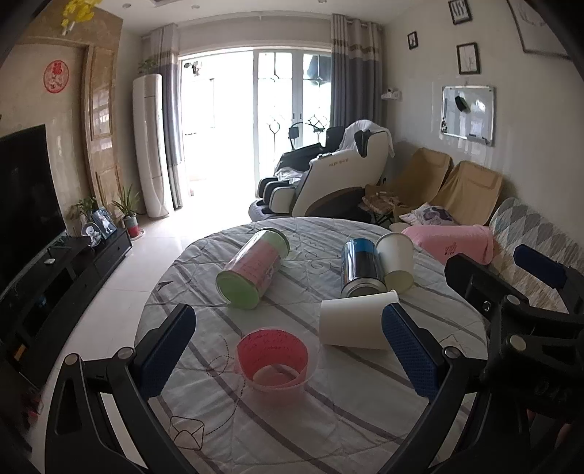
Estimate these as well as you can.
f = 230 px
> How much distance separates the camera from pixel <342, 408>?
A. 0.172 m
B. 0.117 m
A.
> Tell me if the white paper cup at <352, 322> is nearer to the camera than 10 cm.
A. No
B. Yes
A.
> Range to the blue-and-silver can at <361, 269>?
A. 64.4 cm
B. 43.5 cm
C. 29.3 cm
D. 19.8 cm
C.
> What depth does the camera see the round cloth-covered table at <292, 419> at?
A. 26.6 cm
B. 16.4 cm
B.
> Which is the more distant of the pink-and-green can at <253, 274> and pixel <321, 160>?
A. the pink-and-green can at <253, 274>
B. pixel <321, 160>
B.
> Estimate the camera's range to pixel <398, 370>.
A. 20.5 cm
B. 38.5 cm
A.
